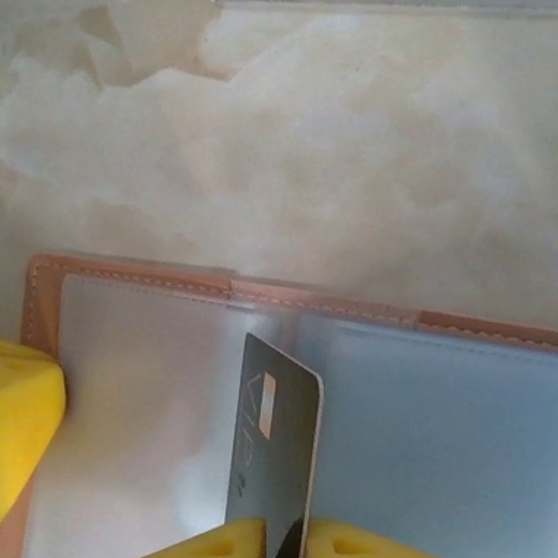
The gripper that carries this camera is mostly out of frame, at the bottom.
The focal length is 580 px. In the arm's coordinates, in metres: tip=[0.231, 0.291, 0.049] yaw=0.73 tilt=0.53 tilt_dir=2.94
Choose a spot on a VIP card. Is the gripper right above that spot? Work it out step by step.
VIP card: pixel (276, 432)
Going straight down, the gripper lands at: (334, 486)
Gap right in the picture ≈ -0.005 m
Gap up in the picture ≈ 0.017 m
Picture right, in the arm's axes = (cos(yaw), sin(yaw)) = (cos(0.73), sin(0.73)) = (0.745, 0.667)
Picture up, in the arm's axes = (-sin(yaw), cos(yaw)) = (-0.667, 0.745)
Move = gap right × picture right + gap up × picture up = -0.005 × (0.745, 0.667) + 0.017 × (-0.667, 0.745) = (-0.015, 0.009) m
Target = tip + move = (0.231, 0.291) + (-0.015, 0.009) = (0.216, 0.300) m
Length of the move = √((-0.015)² + 0.009²) = 0.017 m
Lined up (within 0.02 m)? 0.017 < 0.02, so yes
